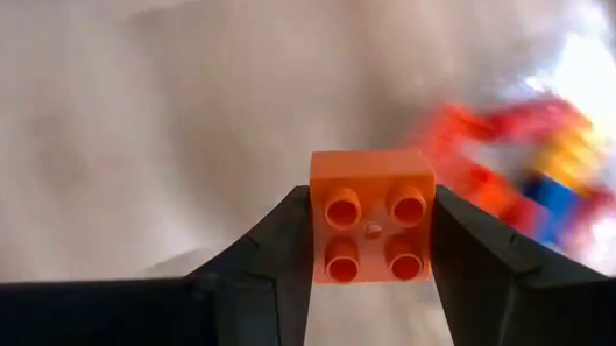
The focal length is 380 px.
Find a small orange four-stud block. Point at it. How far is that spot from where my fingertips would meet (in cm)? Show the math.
Where the fingertips would meet: pixel (374, 200), depth ≈ 10.9 cm
Small orange four-stud block: pixel (372, 216), depth ≈ 9.2 cm
Forward = object depth - fingertip depth = 9.2 - 10.9 = -1.7 cm
Right of the fingertips ≈ -0.2 cm
Down from the fingertips ≈ 0.1 cm
Straight-line distance = √(forward² + right² + down²) = √((-1.7)² + (-0.2)² + 0.1²) = 1.7 cm
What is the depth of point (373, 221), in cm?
9.2
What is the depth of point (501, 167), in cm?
30.6
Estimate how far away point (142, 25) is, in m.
0.224
